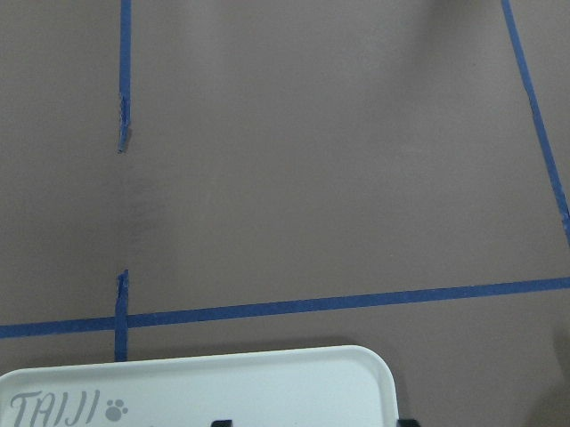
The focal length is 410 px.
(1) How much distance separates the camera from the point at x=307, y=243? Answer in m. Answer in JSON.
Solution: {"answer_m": 0.356}
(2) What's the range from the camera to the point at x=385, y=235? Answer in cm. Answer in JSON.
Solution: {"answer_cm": 36.4}
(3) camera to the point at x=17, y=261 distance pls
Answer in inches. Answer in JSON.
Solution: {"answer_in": 13.1}
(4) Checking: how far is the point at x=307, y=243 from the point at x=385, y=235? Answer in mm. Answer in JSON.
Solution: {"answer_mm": 69}
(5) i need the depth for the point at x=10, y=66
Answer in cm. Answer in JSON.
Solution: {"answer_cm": 37.7}
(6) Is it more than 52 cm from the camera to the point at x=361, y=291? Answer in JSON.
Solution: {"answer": false}
